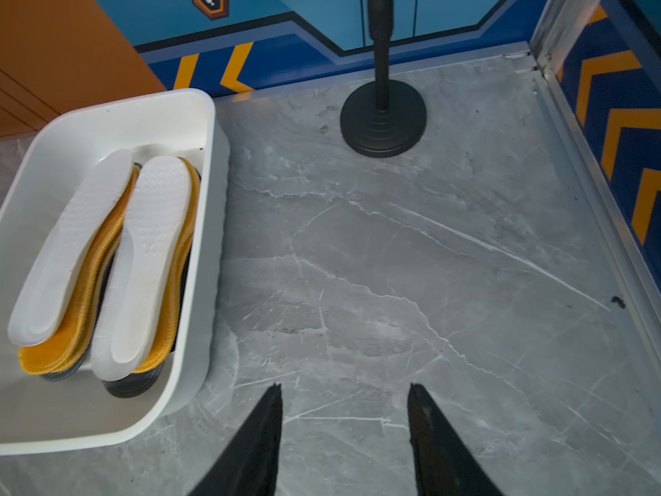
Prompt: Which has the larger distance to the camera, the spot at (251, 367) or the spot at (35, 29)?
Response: spot at (35, 29)

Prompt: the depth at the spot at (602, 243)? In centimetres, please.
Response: 27.6

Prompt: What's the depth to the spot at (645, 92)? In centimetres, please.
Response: 27.3

